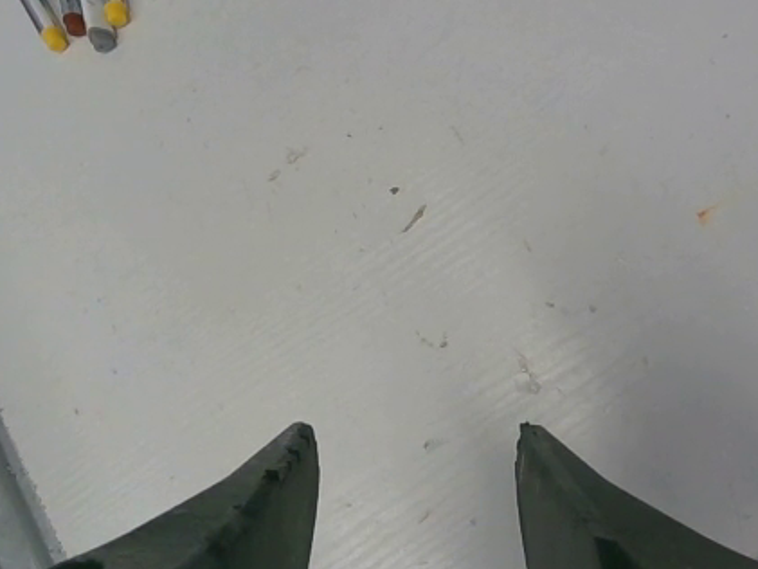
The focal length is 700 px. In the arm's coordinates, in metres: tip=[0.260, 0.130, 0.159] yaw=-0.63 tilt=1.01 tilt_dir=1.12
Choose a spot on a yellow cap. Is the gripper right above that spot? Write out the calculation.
Yellow cap: pixel (116, 9)
Where the gripper would land: (513, 437)
Error right in the picture: about -0.197 m
Error up in the picture: about 0.212 m
Picture right, in the arm's axes = (cos(yaw), sin(yaw)) = (cos(-0.63), sin(-0.63)) = (0.808, -0.589)
Picture up, in the arm's axes = (-sin(yaw), cos(yaw)) = (0.589, 0.808)
Move = error right * picture right + error up * picture up = -0.197 * (0.808, -0.589) + 0.212 * (0.589, 0.808) = (-0.034, 0.287) m
Goal = tip + move = (0.260, 0.130) + (-0.034, 0.287) = (0.226, 0.417) m
Length of the move = sqrt((-0.034)^2 + 0.287^2) = 0.289 m
Lined up (within 0.02 m)? 0.289 >= 0.02, so no
